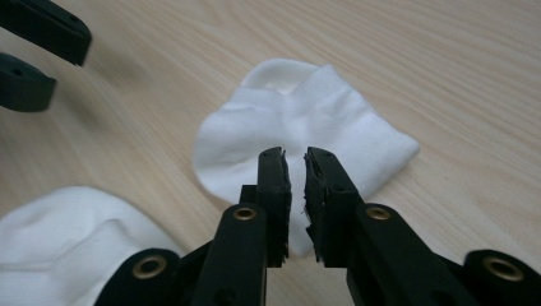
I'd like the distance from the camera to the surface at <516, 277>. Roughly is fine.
About 5 cm
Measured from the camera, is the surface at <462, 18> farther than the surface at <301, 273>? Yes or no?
Yes
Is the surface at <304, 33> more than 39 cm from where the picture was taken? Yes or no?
No
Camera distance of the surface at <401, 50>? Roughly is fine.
About 19 cm
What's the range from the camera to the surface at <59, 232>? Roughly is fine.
About 13 cm
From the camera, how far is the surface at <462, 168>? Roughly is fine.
About 15 cm
